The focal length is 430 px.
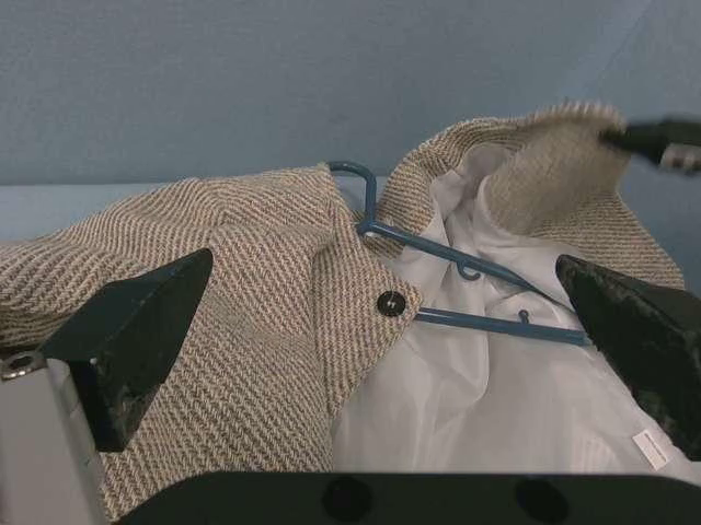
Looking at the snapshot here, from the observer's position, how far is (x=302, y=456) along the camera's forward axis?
179mm

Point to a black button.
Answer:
(391, 304)

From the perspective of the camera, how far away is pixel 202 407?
0.177 metres

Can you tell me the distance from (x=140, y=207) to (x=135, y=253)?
5.8cm

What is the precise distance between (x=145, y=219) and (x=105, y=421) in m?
0.208

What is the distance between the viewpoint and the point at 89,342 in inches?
2.96

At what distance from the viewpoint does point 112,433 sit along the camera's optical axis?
7.7 centimetres

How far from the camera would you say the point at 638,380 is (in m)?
0.094

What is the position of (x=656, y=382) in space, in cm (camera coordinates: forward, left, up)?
(8.8, -6.3, -2.4)

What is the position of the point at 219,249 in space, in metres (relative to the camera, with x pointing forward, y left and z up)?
(0.243, 0.075, 0.010)

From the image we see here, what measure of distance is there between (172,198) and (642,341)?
0.913 ft

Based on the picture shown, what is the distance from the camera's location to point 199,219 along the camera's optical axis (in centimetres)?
27.9

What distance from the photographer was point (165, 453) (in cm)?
16.9

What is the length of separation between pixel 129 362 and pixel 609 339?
0.106 meters

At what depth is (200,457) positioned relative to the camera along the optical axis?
168mm
